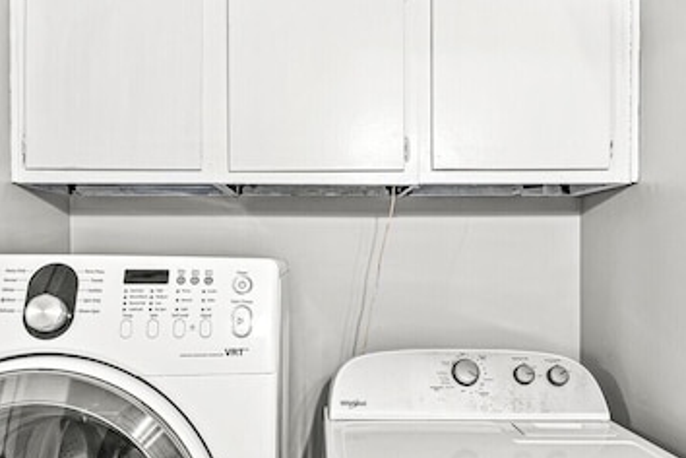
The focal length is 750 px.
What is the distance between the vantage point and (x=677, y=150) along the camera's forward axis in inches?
70.5

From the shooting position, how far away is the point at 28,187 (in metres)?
2.06

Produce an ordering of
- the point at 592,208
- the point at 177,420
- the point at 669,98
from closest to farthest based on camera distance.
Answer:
1. the point at 177,420
2. the point at 669,98
3. the point at 592,208

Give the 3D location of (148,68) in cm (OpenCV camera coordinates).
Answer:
(-51, -42, 198)

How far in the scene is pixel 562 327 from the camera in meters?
2.38

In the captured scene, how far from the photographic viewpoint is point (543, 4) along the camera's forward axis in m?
2.02

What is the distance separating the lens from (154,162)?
1972 mm

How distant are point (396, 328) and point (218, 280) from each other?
3.76 feet

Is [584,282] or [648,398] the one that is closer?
[648,398]

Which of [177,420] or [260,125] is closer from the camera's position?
[177,420]

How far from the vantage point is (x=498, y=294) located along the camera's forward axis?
2370 mm

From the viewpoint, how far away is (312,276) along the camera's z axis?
2343 mm

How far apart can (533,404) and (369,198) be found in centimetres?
80

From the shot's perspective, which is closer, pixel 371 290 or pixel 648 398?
pixel 648 398

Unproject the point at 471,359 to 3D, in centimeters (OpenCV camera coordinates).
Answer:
(35, 36, 204)

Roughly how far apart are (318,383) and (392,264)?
0.44 m

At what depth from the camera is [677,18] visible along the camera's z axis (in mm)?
1803

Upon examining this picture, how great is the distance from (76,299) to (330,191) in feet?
3.41

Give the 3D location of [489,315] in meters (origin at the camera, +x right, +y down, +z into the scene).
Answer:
(0.46, 0.28, 2.37)

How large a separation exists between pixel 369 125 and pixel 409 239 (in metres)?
0.50

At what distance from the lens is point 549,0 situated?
202cm

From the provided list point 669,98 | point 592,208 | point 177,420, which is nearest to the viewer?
point 177,420

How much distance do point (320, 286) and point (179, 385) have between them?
1.14 meters
